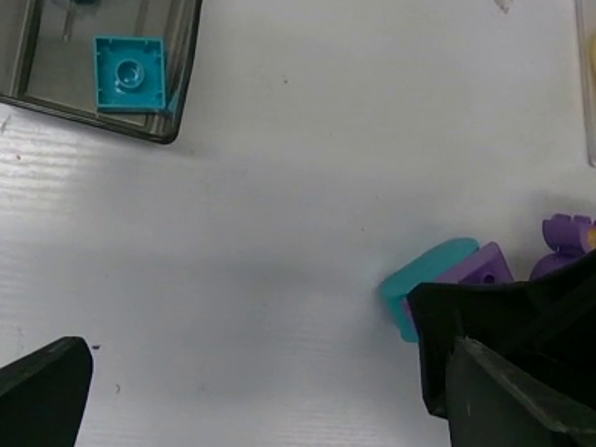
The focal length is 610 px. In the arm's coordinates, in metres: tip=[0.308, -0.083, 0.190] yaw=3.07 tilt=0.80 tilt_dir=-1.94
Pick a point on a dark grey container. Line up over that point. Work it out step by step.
Dark grey container: pixel (37, 43)
Going straight down, the gripper lands at: (164, 276)
Gap right in the picture ≈ -0.059 m
Gap up in the picture ≈ 0.113 m
Picture right, in the arm's axes = (cos(yaw), sin(yaw)) = (cos(3.07), sin(3.07)) = (-0.997, 0.072)
Picture up, in the arm's axes = (-sin(yaw), cos(yaw)) = (-0.072, -0.997)
Move = gap right × picture right + gap up × picture up = -0.059 × (-0.997, 0.072) + 0.113 × (-0.072, -0.997) = (0.051, -0.117) m
Target = tip + move = (0.308, -0.083) + (0.051, -0.117) = (0.359, -0.200) m
Length of the move = √(0.051² + (-0.117)²) = 0.128 m
Lined up before moving (within 0.02 m)? 0.128 ≥ 0.02, so no
